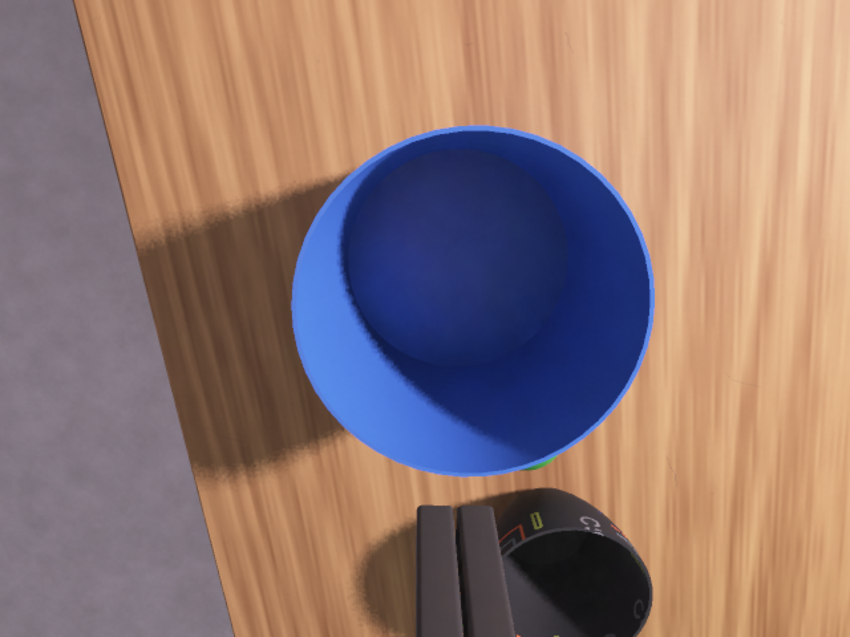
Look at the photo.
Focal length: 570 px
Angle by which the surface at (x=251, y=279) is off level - 0°
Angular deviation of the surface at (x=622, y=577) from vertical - 13°
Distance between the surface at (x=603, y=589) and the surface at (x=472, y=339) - 15.8 cm
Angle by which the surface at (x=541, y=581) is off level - 67°
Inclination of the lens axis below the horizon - 75°
